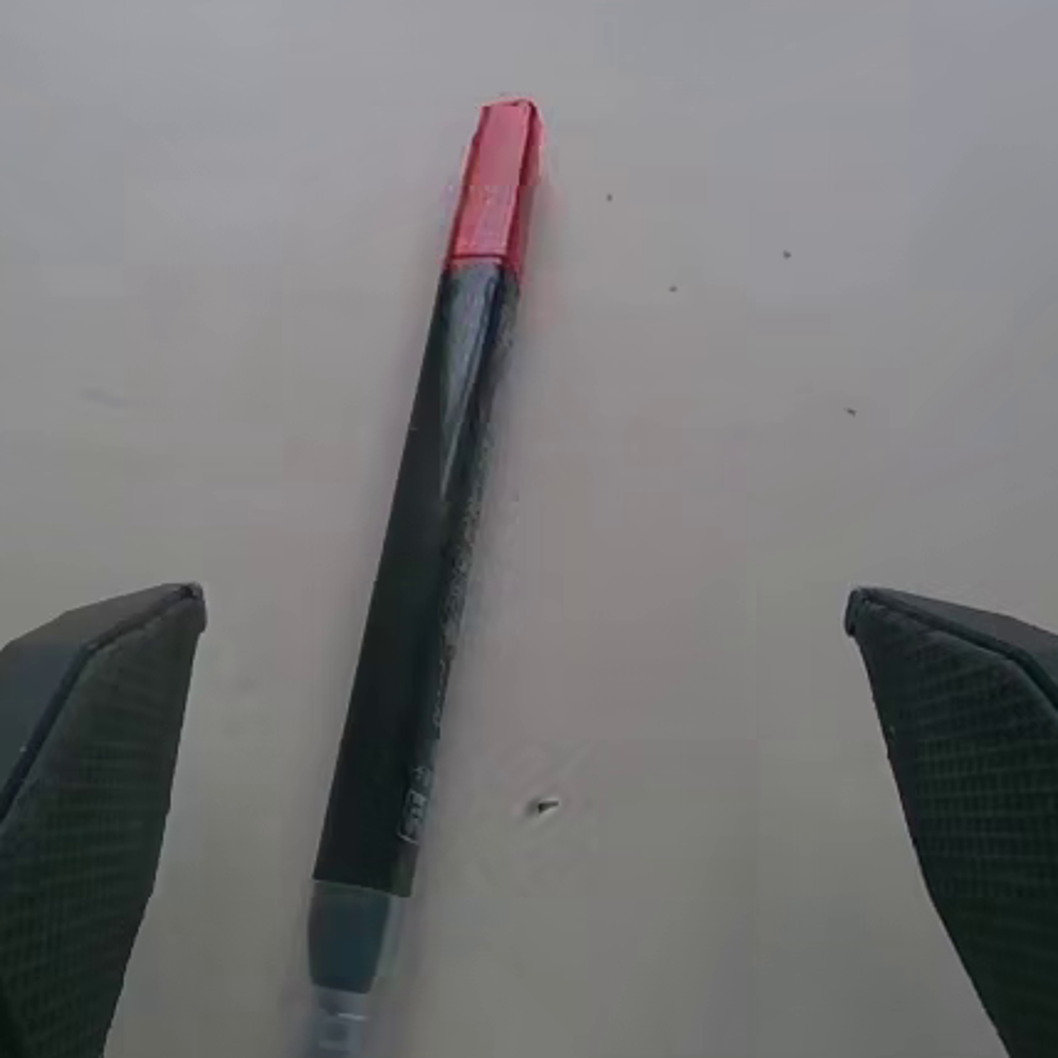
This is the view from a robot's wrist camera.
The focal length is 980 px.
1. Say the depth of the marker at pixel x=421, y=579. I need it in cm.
That's 12.0 cm.
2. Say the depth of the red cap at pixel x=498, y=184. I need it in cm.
That's 14.5 cm.
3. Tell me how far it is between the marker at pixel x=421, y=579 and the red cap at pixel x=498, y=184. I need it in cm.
Approximately 6.4 cm.
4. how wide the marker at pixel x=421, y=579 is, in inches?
Around 0.4 in, I'd say.
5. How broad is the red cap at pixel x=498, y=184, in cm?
About 1.0 cm.
